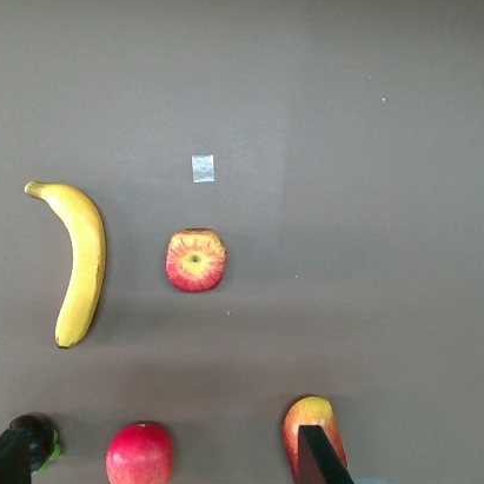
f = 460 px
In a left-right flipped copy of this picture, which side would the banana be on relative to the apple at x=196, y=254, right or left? Right
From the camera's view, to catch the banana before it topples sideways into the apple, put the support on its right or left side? Right
